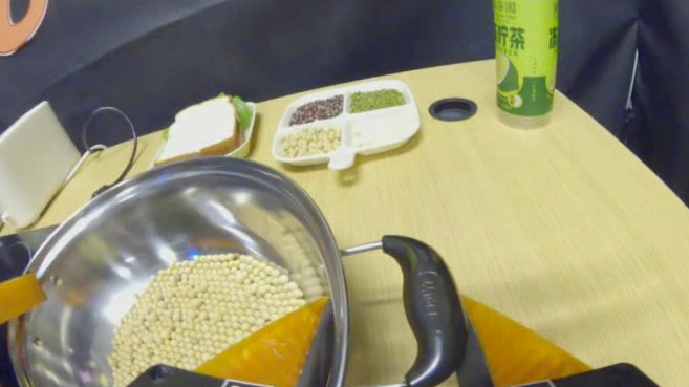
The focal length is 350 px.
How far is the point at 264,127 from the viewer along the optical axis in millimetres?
439

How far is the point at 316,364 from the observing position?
9.6 cm

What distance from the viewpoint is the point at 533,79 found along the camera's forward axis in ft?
0.812

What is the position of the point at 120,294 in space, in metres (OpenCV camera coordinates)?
(-0.204, 0.104, 0.240)

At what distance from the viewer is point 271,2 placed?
49.8 centimetres

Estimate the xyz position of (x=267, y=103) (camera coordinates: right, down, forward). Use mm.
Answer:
(-123, -158, 503)

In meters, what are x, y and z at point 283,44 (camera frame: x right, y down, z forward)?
(-0.119, -0.304, 0.553)

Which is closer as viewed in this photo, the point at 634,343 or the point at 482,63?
the point at 634,343

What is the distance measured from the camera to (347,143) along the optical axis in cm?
33.1

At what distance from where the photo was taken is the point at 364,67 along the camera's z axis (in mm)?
591

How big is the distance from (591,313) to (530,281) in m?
0.046

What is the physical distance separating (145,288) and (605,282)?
1.132 feet

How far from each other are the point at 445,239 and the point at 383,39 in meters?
0.484

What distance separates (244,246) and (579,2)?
72.4cm

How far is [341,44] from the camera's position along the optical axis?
559mm

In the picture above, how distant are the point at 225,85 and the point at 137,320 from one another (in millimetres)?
524

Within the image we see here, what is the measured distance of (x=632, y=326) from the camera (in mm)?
123

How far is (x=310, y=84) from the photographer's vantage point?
24.10 inches

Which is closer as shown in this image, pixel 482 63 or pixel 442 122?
pixel 442 122

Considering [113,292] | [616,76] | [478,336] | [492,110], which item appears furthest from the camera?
[616,76]

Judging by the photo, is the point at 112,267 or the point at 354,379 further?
the point at 112,267

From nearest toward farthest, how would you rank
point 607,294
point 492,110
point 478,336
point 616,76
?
point 478,336 → point 607,294 → point 492,110 → point 616,76

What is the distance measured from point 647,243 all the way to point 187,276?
0.343 m
